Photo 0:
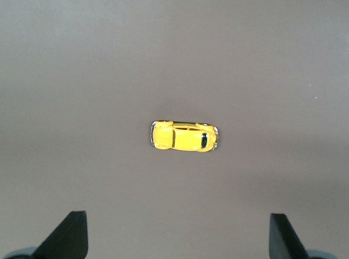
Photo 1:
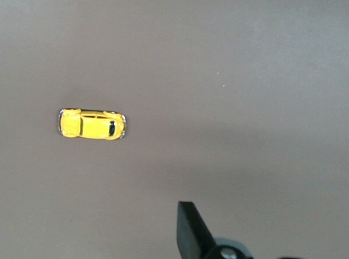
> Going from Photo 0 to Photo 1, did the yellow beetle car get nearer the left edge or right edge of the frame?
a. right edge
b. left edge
b.
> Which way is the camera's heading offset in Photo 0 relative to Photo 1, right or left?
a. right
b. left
b.
